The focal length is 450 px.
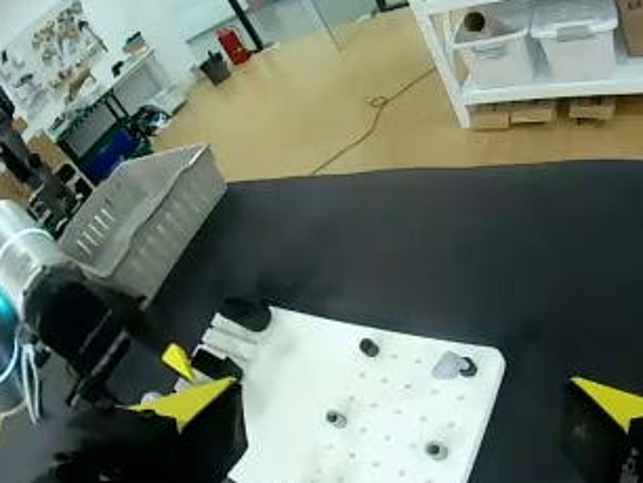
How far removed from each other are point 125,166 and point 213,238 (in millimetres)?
383

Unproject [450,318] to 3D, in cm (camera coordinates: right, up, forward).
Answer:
(9.3, -5.7, 31.4)

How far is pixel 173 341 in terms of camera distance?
0.486 metres

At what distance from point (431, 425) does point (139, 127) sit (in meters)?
4.277

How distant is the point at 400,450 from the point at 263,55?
4.328m

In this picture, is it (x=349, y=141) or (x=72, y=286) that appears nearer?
(x=72, y=286)

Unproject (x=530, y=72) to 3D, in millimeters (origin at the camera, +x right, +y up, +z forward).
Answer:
(732, 621, 1394)

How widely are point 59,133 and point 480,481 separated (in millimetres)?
4031

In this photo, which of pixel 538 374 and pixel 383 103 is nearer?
pixel 538 374

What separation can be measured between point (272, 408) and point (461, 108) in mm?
1598

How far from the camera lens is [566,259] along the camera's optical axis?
11.36 inches

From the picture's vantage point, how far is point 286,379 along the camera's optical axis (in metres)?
0.355

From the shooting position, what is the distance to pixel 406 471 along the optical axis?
0.252 meters

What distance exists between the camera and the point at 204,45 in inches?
175.24

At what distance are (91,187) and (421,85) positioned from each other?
2.660 meters

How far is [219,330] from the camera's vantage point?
44.0 centimetres

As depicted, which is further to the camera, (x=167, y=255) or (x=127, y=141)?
(x=127, y=141)

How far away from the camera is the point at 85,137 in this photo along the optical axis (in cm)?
352.6

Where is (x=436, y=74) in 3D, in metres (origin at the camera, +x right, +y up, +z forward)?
(0.577, 0.886, 2.174)

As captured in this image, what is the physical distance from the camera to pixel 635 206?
0.280m

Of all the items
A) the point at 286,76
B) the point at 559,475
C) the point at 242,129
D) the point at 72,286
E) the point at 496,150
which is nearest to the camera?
the point at 559,475

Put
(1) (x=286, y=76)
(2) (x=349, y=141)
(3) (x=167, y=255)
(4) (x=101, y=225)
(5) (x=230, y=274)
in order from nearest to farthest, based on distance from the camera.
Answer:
(5) (x=230, y=274), (3) (x=167, y=255), (4) (x=101, y=225), (2) (x=349, y=141), (1) (x=286, y=76)

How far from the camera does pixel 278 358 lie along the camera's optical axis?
0.375 m
